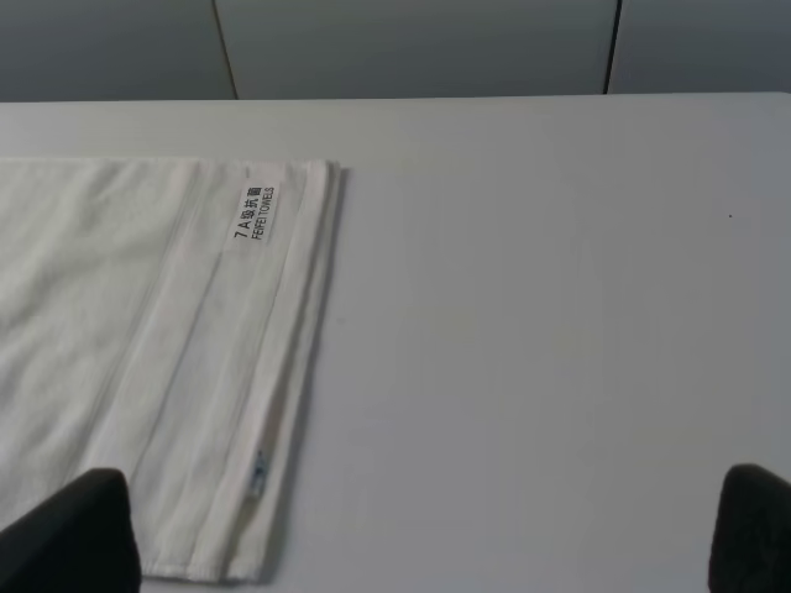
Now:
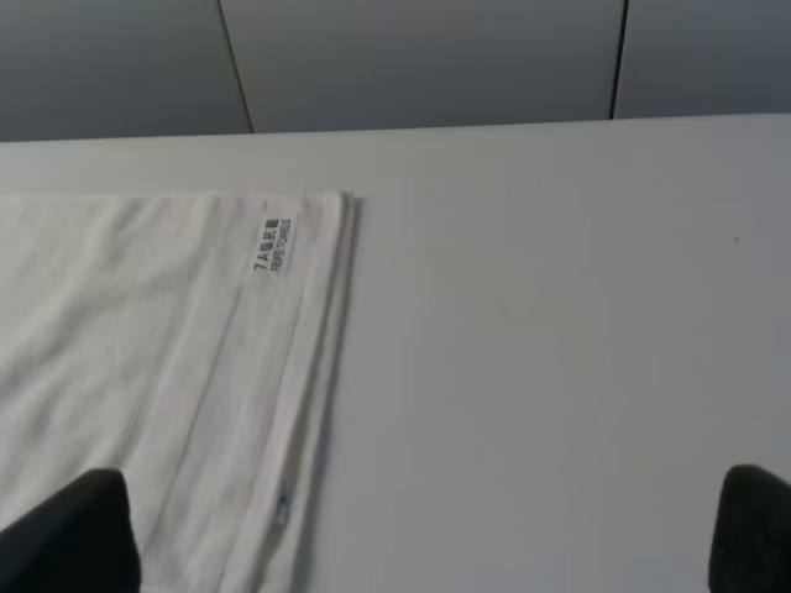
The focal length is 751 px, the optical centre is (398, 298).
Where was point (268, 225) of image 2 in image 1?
[251, 193]
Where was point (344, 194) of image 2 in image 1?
[329, 163]
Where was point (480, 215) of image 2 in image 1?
[468, 188]
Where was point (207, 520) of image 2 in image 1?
[179, 491]
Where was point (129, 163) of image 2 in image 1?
[107, 126]
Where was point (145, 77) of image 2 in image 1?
[127, 39]
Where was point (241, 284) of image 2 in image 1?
[221, 252]
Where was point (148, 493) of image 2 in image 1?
[119, 462]
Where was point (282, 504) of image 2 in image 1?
[258, 476]
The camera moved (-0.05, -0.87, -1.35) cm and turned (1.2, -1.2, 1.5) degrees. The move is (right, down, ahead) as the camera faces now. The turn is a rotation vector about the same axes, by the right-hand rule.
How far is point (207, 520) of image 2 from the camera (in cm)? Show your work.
In image 1: (179, 491)
Lens distortion: small
With the camera's turn undone = (179, 491) rotated by (-1.2, 1.2, -1.5) degrees = (200, 512)
Shift in y = 512 − 520 = -8 px, too small to triangulate
Depth by eye ≈ 42.2 cm
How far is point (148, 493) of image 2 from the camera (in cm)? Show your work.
In image 1: (119, 462)
Lens distortion: small
With the camera's turn undone = (119, 462) rotated by (-1.2, 1.2, -1.5) degrees = (140, 484)
Shift in y = 484 − 493 = -9 px, too small to triangulate
Depth by eye ≈ 43.6 cm
